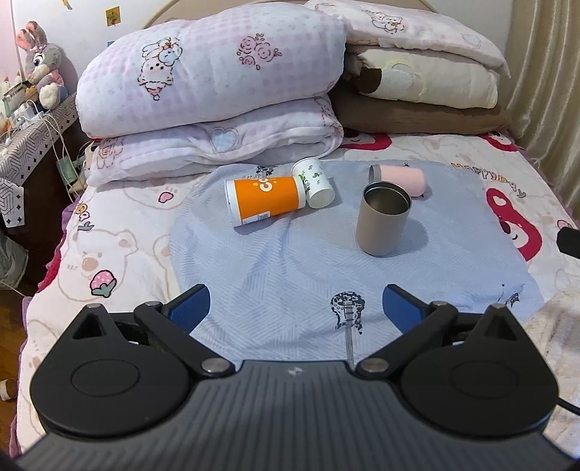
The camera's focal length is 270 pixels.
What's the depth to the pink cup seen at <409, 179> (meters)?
0.488 meters

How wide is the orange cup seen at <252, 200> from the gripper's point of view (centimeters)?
6.7 centimeters

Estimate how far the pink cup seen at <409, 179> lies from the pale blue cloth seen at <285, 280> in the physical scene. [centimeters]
30.6 centimeters

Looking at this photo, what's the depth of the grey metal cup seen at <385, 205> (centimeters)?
40.4 centimeters

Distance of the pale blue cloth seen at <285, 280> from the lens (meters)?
0.408 meters

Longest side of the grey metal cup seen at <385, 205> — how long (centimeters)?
11.8 centimeters

